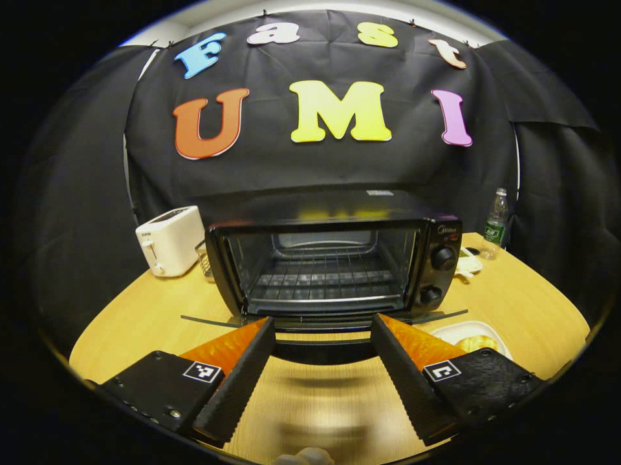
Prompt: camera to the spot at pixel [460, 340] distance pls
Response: It's 8.1 inches away.

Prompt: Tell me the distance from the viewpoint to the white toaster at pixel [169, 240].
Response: That's 16.2 inches.

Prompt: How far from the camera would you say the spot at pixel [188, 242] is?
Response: Approximately 19.4 inches.

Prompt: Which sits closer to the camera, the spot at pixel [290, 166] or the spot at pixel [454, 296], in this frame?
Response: The spot at pixel [454, 296].

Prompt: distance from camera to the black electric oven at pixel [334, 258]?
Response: 16.7 inches from the camera.

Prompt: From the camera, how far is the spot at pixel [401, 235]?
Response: Looks like 11.4 inches.

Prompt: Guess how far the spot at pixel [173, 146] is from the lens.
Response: That's 22.5 inches.

